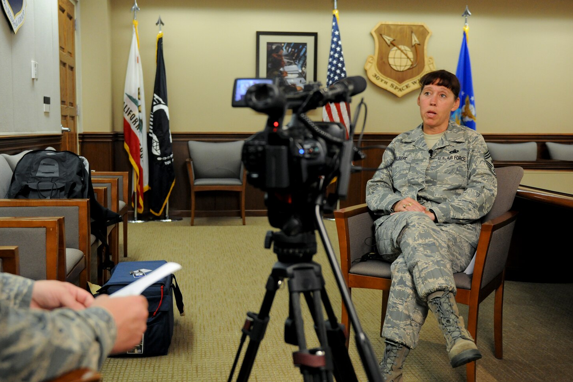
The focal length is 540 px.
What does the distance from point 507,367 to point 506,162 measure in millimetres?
1507

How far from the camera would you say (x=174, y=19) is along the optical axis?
234 inches

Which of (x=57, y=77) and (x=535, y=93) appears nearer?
(x=57, y=77)

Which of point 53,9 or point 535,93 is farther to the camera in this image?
point 535,93

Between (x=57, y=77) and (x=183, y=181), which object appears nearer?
(x=57, y=77)

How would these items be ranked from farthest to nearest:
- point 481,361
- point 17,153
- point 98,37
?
1. point 98,37
2. point 17,153
3. point 481,361

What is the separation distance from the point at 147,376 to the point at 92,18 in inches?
177

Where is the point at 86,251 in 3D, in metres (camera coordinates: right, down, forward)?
(-0.97, 0.30, 2.55)

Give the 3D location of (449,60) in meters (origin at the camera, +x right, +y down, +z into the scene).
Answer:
(1.87, -1.51, 6.43)

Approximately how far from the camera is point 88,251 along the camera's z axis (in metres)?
2.56

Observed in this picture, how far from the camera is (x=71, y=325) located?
0.76 meters

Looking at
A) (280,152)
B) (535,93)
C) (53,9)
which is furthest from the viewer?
(535,93)

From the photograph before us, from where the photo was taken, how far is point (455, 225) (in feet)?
7.67

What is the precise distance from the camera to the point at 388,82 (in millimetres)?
6312

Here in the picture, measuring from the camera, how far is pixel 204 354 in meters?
2.38

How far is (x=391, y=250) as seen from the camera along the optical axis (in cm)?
225

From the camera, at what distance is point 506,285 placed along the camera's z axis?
140 inches

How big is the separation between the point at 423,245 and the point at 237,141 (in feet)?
13.6

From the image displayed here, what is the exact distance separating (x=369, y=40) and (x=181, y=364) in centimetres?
490

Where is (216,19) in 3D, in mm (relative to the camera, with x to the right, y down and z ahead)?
(-790, -1912, 5997)

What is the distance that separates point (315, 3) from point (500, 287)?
451 cm

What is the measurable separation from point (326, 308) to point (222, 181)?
4.51 meters

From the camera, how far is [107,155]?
18.8 feet
